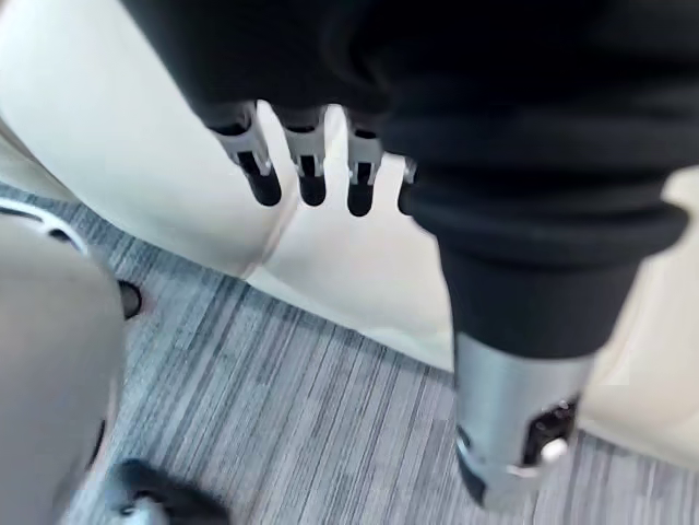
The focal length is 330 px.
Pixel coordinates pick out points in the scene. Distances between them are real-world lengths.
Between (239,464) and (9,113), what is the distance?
54.1 cm

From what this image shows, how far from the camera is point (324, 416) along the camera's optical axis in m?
0.609

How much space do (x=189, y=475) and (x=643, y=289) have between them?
68.6cm

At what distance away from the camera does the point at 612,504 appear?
88.2 centimetres

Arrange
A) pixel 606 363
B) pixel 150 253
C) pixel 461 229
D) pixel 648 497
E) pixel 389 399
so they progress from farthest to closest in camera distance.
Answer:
pixel 648 497 → pixel 389 399 → pixel 150 253 → pixel 606 363 → pixel 461 229

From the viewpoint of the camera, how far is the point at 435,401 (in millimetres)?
703

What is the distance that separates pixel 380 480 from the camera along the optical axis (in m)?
0.638

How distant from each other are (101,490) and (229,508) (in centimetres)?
18.8

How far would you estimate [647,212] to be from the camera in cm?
6.0

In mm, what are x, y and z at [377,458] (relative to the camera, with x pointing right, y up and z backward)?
(43, -360, -640)

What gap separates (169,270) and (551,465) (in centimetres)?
59.3

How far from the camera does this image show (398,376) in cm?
67.5

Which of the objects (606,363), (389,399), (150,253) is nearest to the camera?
(606,363)

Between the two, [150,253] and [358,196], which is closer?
[358,196]

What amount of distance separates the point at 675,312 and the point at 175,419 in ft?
2.353

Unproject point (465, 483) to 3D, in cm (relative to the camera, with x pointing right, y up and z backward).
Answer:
(2.8, -5.3, -8.3)

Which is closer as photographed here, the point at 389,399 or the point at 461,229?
the point at 461,229

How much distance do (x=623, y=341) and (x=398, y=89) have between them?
450 millimetres

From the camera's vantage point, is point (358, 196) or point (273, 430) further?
point (273, 430)

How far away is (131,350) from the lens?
0.513m

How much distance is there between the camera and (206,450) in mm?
534

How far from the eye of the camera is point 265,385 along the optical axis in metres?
0.577

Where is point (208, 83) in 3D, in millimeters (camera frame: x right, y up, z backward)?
(-28, 36, -63)
